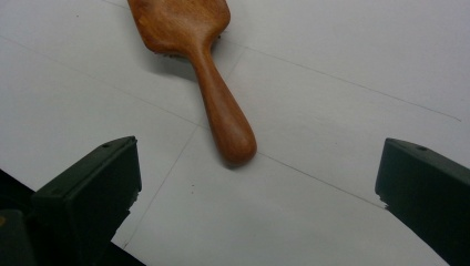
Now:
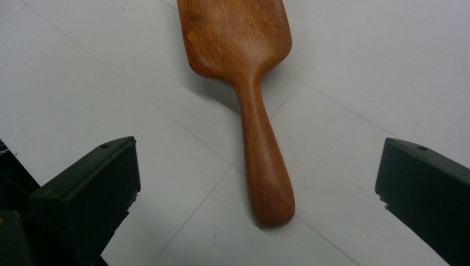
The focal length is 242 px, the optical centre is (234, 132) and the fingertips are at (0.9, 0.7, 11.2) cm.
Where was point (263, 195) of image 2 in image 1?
[226, 136]
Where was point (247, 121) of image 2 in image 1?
[202, 80]
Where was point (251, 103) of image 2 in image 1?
[203, 65]
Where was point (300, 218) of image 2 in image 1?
[264, 154]
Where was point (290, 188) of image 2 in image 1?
[249, 127]
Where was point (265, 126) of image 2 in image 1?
[218, 82]
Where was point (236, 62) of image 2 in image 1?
[185, 34]
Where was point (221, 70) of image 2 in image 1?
[173, 43]
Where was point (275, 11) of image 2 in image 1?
out of view
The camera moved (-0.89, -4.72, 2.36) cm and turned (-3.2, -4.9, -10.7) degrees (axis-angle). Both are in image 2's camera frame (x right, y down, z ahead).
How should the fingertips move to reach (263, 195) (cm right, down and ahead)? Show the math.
Same point in image 1: (226, 136)
Lens distortion: small
Corrected for the turn = (226, 136) rotated by (3.2, 4.9, 10.7) degrees = (247, 123)
Parallax in y = 123 − 195 = -72 px
Pixels from centre = 123 − 132 = -9 px
Depth = (focal length × move down − pixels from centre × move ahead) / parallax = (242 × (-4.72) − (-9) × 2.36) / (-72) = (-1142.24 − (-21.24)) / (-72) = -1121 / (-72) = 15.6 cm
Right of the camera = (x − centre x) × depth / focal length = (263 − 234) × 15.6 / 242 = 1.9 cm
Down from the camera = (y − centre y) × depth / focal length = (195 − 132) × 15.6 / 242 = 4.1 cm
Offset = (right, down, depth) − fingertips = (1.9, 4.1, 15.6) − (0.9, 0.7, 11.2) = (1.0, 3.4, 4.4) cm
If I closed now, would that point be between the fingertips? no
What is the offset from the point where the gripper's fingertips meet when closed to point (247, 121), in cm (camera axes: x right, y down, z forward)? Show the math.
Same point in image 1: (202, 80)
Lens distortion: small
Corrected for the turn = (202, 80) rotated by (3.2, 4.9, 10.7) degrees = (234, 63)
Parallax in y = 63 − 121 = -58 px
Pixels from centre = 63 − 132 = -69 px
Depth = (focal length × move down − pixels from centre × move ahead) / parallax = (242 × (-4.72) − (-69) × 2.36) / (-58) = (-1142.24 − (-162.84)) / (-58) = -979.4 / (-58) = 16.9 cm
Right of the camera = (x − centre x) × depth / focal length = (247 − 234) × 16.9 / 242 = 0.9 cm
Down from the camera = (y − centre y) × depth / focal length = (121 − 132) × 16.9 / 242 = -0.8 cm
Offset = (right, down, depth) − fingertips = (0.9, -0.8, 16.9) − (0.9, 0.7, 11.2) = (0.0, -1.5, 5.7) cm
If I closed now, would that point be between the fingertips? no
